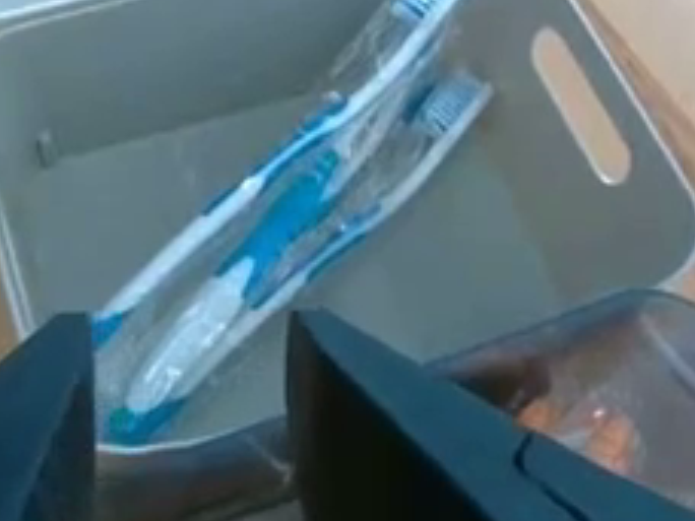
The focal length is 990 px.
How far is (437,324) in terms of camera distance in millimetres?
363

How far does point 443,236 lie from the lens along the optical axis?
0.375 m

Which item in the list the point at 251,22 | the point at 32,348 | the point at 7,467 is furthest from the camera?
the point at 251,22

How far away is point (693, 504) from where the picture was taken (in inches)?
12.50

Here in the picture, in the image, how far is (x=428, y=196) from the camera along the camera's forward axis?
14.93 inches

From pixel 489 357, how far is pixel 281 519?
9.0 cm

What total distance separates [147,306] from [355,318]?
0.084 metres

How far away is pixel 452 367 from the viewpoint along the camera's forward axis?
29.2 cm

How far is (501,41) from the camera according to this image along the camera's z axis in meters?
0.358

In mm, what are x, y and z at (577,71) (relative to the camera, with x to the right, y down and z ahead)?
(73, -63, 349)

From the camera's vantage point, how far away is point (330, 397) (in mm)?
95

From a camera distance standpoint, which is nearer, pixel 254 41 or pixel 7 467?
pixel 7 467

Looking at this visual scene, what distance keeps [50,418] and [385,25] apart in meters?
0.270

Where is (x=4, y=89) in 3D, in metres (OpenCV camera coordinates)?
(-0.110, -0.055, 0.305)

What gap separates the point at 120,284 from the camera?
13.66 inches

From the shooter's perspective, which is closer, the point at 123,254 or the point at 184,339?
the point at 184,339

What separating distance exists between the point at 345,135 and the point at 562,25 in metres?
0.077

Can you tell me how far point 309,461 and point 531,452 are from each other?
28 mm

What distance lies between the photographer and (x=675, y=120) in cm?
41.9

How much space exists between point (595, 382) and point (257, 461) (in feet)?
0.354

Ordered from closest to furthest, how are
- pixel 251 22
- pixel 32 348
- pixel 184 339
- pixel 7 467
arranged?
pixel 7 467, pixel 32 348, pixel 184 339, pixel 251 22

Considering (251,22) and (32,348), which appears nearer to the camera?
(32,348)

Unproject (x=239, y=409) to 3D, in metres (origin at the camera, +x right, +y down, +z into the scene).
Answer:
(-0.037, 0.050, 0.336)
